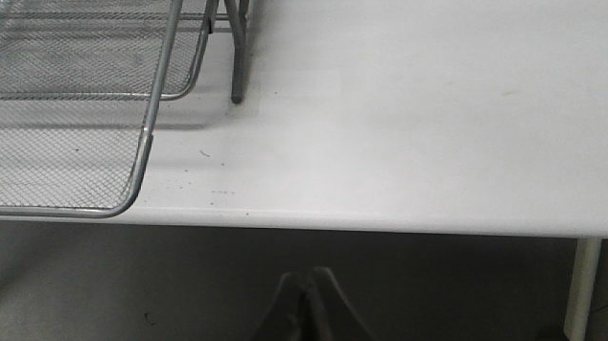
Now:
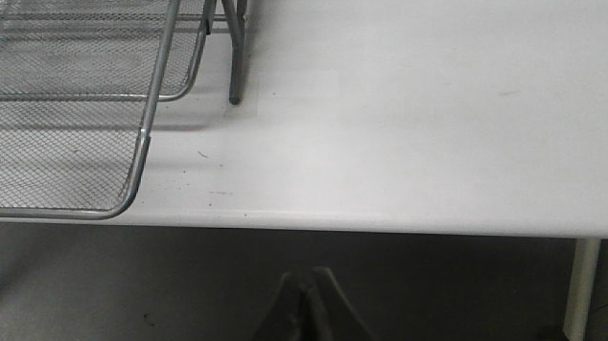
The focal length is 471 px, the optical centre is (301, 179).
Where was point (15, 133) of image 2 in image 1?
[18, 132]
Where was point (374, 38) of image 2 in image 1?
[376, 38]
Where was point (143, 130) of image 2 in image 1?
[145, 129]
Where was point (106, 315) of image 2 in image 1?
[107, 314]
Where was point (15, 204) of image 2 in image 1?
[18, 202]
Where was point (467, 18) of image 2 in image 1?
[469, 18]
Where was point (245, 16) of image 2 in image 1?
[247, 16]
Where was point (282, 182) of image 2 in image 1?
[284, 181]
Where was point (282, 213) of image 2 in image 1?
[284, 212]
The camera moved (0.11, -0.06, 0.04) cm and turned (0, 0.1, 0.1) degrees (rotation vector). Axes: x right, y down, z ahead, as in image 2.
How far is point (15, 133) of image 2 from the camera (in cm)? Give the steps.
Match in image 1: (18, 132)
Lens distortion: small
With the camera's turn undone = (18, 132) rotated by (0, -0.1, -0.1) degrees = (17, 132)
Shift in x = 17 - 15 = 2 px, too small to triangulate
Depth ≈ 44.8 cm
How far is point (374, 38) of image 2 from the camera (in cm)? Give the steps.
Match in image 1: (376, 38)
Lens distortion: small
With the camera's turn undone = (376, 38) rotated by (0, -0.1, -0.1) degrees = (375, 38)
Shift in x = 375 - 374 = 1 px, too small to triangulate
Depth ≈ 45.8 cm
